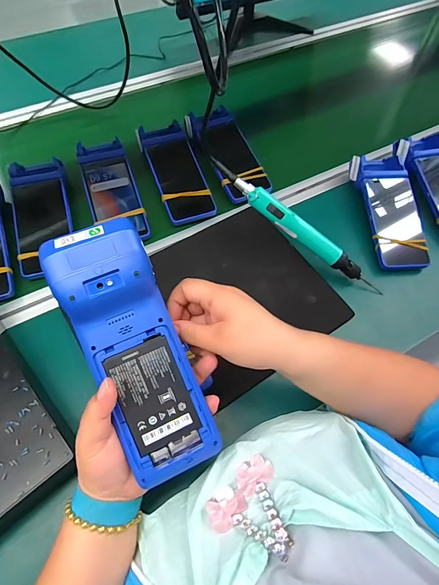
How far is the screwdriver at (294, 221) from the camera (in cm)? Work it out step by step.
Opposite edges: (210, 161), (381, 295)
True size parallel to the image plane ≈ 31.9 cm
Apparent size = √((381 − 210)² + (295 − 161)²) = 217 px
Focal length ≈ 340 px
Depth = focal length × true size / apparent size = 340 × 31.9 / 217 = 50.0 cm
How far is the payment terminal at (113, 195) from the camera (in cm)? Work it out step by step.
Opposite edges: (114, 139), (144, 240)
True size parallel to the image plane ≈ 17.9 cm
Apparent size = √((144 − 114)² + (240 − 139)²) = 105 px
Depth = focal length × true size / apparent size = 340 × 17.9 / 105 = 58.0 cm
